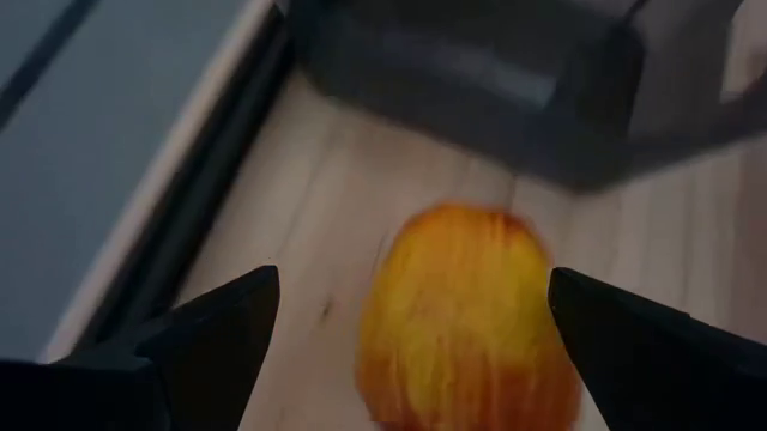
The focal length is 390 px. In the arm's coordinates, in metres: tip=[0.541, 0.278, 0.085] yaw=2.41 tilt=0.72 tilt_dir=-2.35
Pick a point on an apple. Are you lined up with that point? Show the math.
Apple: at (461, 317)
Going straight down, the gripper lands at: (421, 288)
Offset right in the image ~ 0.012 m
Offset up in the image ~ -0.008 m
Image right, in the arm's axes = (cos(yaw), sin(yaw)) = (cos(2.41), sin(2.41)) = (-0.744, 0.668)
Image up, in the arm's axes = (-sin(yaw), cos(yaw)) = (-0.668, -0.744)
Move = offset right * image right + offset up * image up = 0.012 * (-0.744, 0.668) + (-0.008) * (-0.668, -0.744) = (-0.004, 0.014) m
Goal = tip + move = (0.541, 0.278) + (-0.004, 0.014) = (0.537, 0.292) m
Length of the move = sqrt((-0.004)**2 + 0.014**2) = 0.015 m
Lined up (within 0.02 m)? 0.015 < 0.02, so yes
